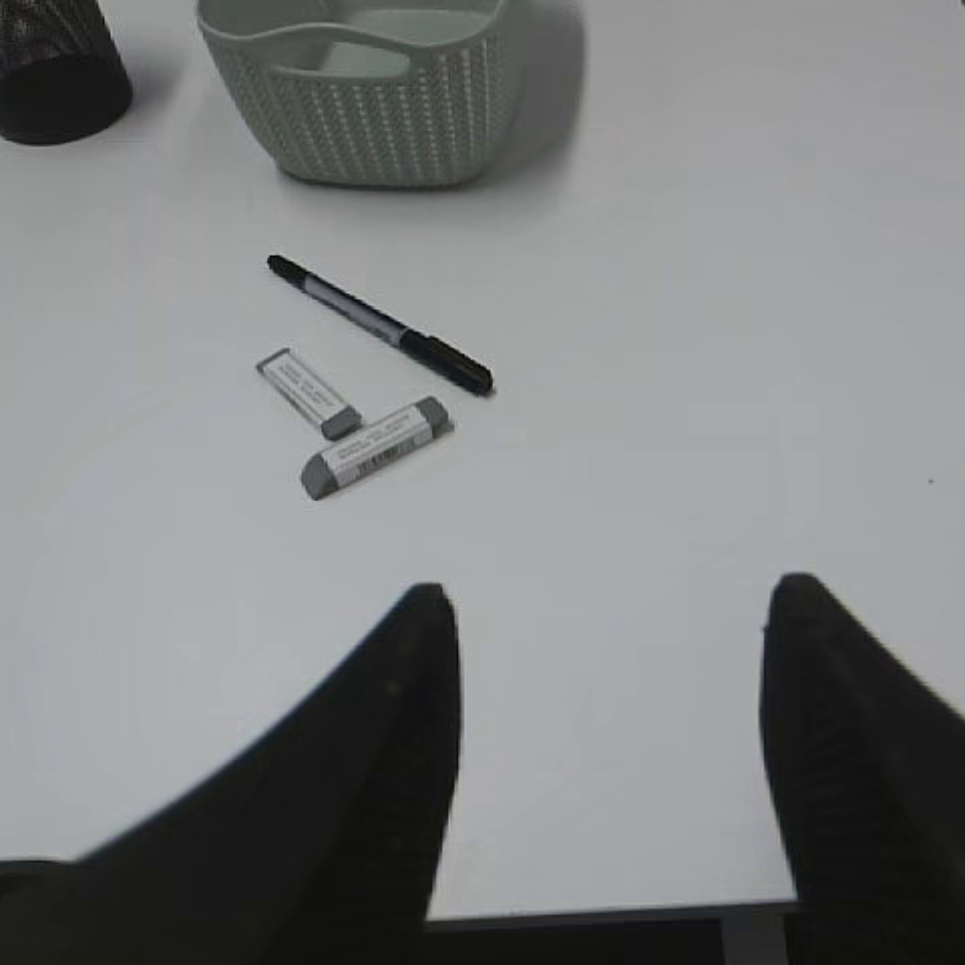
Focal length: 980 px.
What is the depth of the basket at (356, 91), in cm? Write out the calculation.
True size ≈ 13.9 cm
Edge pixels: (232, 93), (519, 93)
Size in pixels = 519 − 232 = 287 px
Depth = focal length × true size ÷ size in pixels = 980 × 13.9 ÷ 287 = 47.5 cm
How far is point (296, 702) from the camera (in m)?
0.35
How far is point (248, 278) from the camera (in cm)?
48.4
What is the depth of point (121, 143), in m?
0.55
